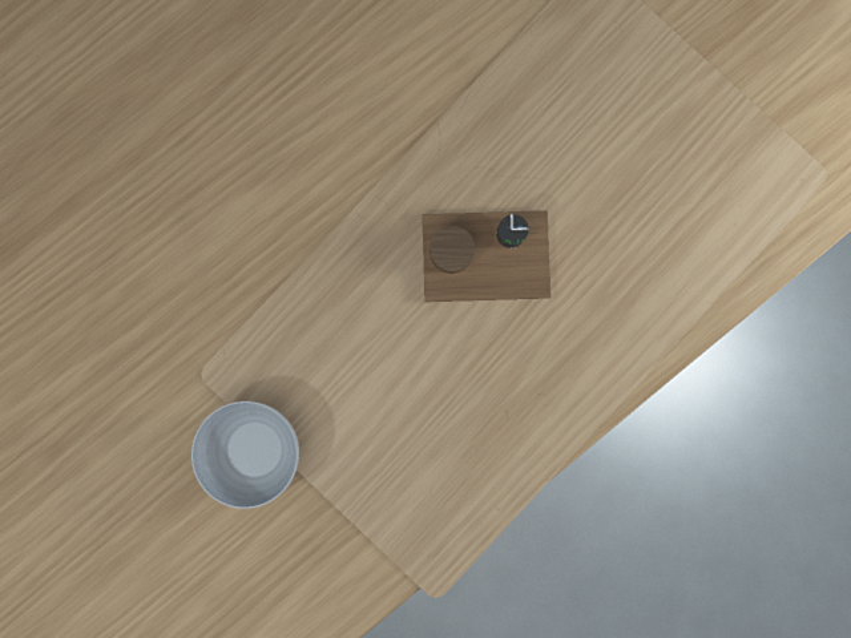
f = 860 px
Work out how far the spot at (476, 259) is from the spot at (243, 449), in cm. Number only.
24.8
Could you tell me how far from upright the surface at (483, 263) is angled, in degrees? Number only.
90
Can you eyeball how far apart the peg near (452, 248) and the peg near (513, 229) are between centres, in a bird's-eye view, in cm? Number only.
5.1
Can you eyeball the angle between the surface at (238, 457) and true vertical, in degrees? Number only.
89
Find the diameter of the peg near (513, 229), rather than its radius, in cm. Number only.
2.4
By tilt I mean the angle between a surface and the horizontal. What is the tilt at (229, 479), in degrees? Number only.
49
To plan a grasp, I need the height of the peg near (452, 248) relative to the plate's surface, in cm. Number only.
2.2
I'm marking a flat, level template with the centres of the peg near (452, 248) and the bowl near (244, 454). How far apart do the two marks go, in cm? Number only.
23.0
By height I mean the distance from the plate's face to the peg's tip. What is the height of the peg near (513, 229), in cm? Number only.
2.4
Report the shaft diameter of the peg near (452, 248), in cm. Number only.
3.6
